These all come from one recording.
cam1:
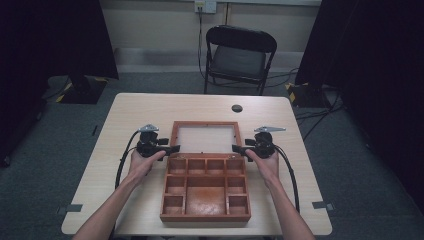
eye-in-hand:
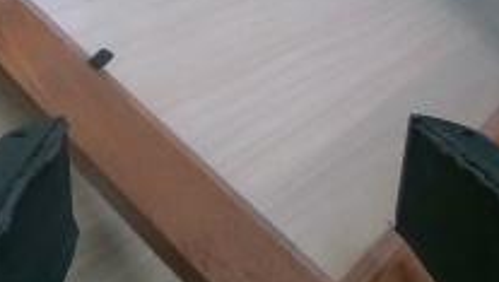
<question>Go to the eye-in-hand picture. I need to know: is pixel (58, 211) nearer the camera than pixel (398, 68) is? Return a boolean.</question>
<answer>true</answer>
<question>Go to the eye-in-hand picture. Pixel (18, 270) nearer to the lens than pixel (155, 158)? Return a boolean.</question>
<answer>true</answer>
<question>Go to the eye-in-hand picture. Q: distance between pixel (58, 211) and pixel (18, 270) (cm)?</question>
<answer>Just about 1.5 cm.</answer>
